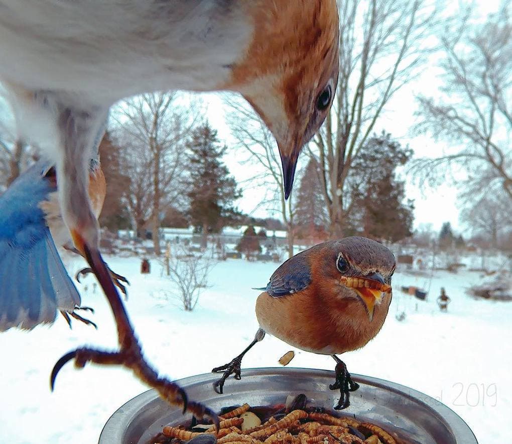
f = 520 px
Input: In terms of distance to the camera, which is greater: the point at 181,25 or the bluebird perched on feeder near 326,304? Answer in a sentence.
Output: The more distant is the bluebird perched on feeder near 326,304.
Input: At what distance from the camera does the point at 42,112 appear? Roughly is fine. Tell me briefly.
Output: Roughly 6 inches from the viewpoint.
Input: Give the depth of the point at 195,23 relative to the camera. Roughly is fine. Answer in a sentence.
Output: The camera is 5 inches from the point at 195,23.
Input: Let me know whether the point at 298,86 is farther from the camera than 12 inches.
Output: no
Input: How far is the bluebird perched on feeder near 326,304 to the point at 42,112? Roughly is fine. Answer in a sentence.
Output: It comes to 5 inches.
